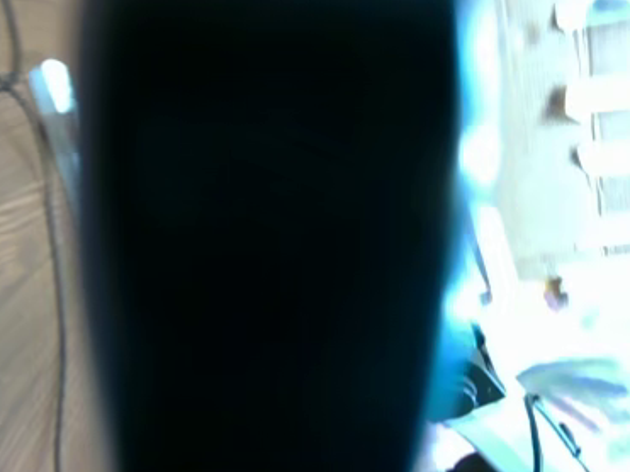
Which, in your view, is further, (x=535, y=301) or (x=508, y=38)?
(x=535, y=301)

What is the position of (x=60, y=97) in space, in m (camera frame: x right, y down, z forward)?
(-0.286, -0.155, 0.584)

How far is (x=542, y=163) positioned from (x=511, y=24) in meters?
0.248

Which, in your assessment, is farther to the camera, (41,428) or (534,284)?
(534,284)

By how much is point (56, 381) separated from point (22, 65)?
0.340 metres

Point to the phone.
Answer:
[272,214]

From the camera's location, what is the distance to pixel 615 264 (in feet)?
3.580

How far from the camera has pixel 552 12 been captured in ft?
3.085

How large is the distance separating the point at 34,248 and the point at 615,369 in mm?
1108

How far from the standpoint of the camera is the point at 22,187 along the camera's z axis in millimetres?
523

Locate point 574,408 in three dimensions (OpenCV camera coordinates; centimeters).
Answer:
(52.1, 34.9, 119.9)

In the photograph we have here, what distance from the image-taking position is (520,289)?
3.621ft

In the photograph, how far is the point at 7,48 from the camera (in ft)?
1.766

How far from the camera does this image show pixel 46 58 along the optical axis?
61.7cm

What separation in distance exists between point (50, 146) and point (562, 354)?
1.019 meters

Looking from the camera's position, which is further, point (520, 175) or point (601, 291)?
point (601, 291)

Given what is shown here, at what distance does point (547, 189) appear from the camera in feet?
3.410

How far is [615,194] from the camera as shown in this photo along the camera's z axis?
104.5 cm
